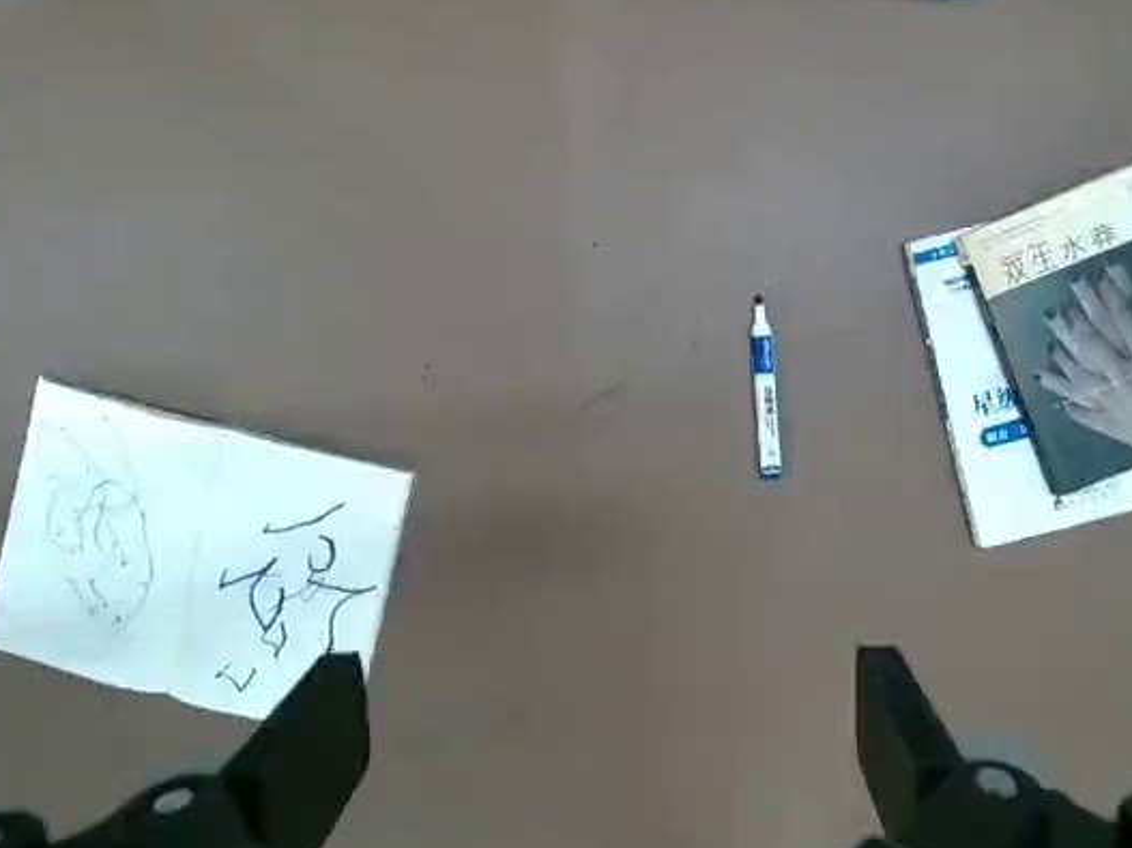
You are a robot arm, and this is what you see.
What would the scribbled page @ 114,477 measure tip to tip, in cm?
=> 21.2 cm
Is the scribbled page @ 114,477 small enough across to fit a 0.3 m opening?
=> Yes
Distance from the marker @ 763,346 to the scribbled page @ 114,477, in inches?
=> 19.5 in
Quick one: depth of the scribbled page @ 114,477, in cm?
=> 61.9 cm
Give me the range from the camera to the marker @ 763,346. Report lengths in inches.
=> 24.4 in
